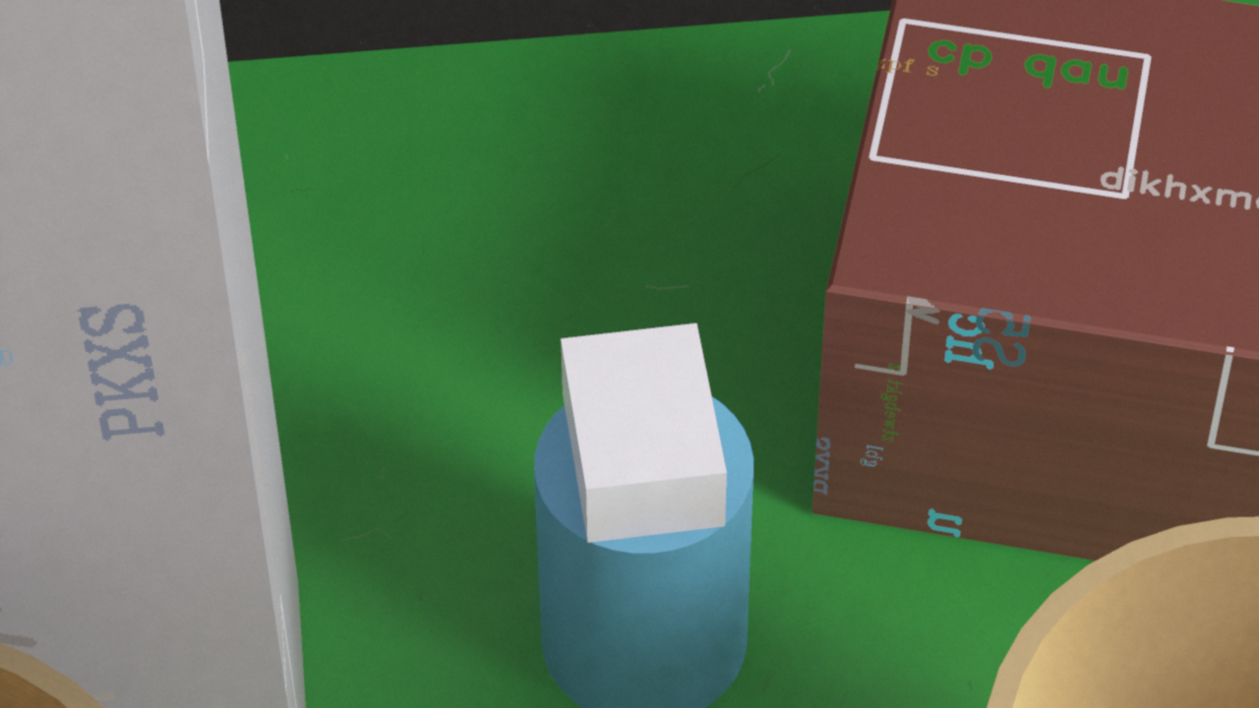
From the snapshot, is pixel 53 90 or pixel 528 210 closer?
pixel 53 90

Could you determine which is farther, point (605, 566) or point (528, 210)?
point (528, 210)

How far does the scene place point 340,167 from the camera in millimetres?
592

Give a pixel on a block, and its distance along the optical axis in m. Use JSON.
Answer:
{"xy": [643, 433], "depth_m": 0.486}

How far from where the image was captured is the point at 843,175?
590 mm

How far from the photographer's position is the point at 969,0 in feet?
1.77

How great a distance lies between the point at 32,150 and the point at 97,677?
0.329 feet

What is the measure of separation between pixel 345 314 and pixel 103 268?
0.600ft

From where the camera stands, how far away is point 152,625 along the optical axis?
44.4cm

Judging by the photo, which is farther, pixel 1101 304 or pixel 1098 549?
pixel 1098 549

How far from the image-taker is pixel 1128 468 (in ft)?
1.71

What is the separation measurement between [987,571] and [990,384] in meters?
0.04

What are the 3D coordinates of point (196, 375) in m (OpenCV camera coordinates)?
(-0.050, 0.002, 0.406)

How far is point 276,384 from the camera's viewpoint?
563 mm

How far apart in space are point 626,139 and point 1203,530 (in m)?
0.18

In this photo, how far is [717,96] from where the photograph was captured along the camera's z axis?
0.60 m

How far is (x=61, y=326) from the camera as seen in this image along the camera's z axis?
39.6 centimetres

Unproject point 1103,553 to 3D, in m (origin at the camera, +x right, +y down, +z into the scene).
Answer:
(0.072, 0.030, 0.538)
